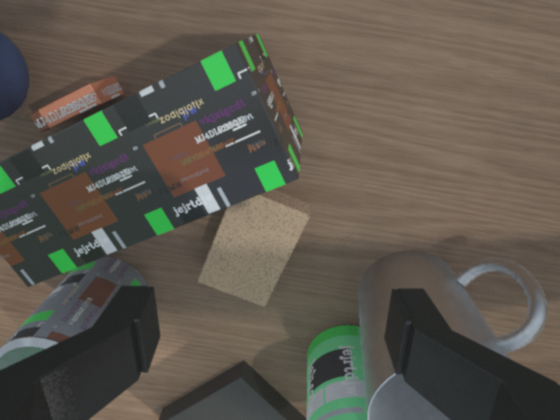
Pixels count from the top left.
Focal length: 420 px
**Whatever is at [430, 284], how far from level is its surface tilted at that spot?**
About 87°

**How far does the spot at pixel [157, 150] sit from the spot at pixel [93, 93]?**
About 85 mm

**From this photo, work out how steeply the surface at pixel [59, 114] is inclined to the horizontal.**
About 0°

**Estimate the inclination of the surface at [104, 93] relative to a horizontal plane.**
About 90°

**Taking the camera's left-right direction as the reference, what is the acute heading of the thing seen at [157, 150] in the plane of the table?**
About 25°

